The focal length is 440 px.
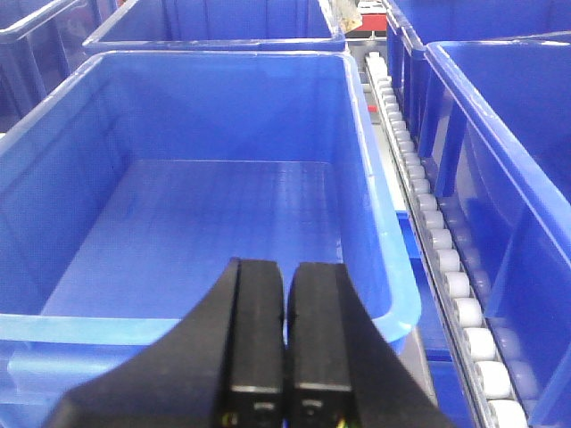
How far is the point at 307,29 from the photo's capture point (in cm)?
90.2

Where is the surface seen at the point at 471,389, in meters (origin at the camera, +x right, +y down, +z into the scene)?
(0.171, 0.170, 0.386)

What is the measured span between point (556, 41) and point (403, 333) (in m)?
0.54

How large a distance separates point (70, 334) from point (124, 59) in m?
0.42

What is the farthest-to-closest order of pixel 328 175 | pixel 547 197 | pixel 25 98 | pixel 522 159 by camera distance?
pixel 25 98, pixel 328 175, pixel 522 159, pixel 547 197

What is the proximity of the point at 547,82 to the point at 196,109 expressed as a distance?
1.566ft

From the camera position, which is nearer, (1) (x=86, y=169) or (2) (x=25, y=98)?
(1) (x=86, y=169)

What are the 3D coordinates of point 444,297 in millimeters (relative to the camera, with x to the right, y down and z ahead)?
(181, 110, 470)

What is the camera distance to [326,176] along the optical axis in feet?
1.97

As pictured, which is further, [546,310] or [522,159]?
[522,159]

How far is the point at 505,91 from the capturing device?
615 millimetres

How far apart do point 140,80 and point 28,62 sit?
0.23 metres

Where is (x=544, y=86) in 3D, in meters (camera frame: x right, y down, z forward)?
(0.370, -0.147, 0.607)

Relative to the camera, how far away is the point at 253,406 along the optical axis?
0.08 metres

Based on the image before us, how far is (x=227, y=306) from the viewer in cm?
9.5

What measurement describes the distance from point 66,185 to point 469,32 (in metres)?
0.83

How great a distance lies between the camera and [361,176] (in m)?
0.36

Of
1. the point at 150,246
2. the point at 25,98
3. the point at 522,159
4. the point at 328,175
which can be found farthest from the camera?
the point at 25,98

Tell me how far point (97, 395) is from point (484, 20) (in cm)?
101.8

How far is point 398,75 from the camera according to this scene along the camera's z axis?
0.83m

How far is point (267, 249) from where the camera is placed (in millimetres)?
492

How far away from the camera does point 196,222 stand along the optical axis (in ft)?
1.74

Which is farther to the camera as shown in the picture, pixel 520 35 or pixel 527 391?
pixel 520 35
